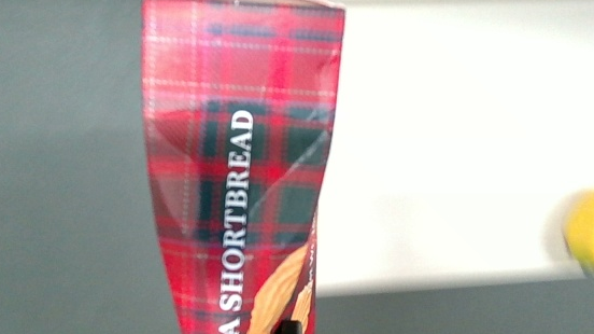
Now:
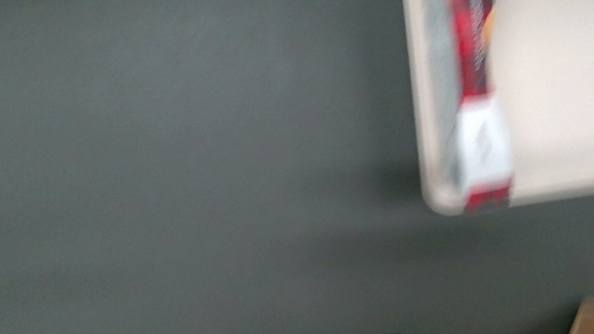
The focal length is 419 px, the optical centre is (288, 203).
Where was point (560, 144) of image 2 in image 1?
[405, 231]
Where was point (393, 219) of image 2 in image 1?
hidden
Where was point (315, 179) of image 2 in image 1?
[123, 243]
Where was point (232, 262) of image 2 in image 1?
out of view
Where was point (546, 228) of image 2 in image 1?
[387, 322]
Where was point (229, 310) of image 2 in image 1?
out of view
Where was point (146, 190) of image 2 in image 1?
out of view
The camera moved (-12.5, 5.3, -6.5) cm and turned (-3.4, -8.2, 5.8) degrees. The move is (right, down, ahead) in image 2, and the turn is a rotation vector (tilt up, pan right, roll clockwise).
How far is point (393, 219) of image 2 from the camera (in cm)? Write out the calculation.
Match in image 1: hidden, so can't triangulate
Estimated depth ~ 48.1 cm
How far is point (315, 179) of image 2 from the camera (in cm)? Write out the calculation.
Match in image 1: (123, 243)
Lens distortion: small
Without the rotation = (123, 243) rotated by (3.4, 8.2, -5.8) degrees = (193, 230)
Shift in x = 193 - 315 = -122 px
Pixels from centre = 193 - 288 = -95 px
Depth = (focal length * move right - pixels from centre * move ahead) / shift = (419 * (-12.5) - (-95) * (-6.5)) / (-122) = (-5237.5 - 617.5) / (-122) = -5855 / (-122) = 48.0 cm
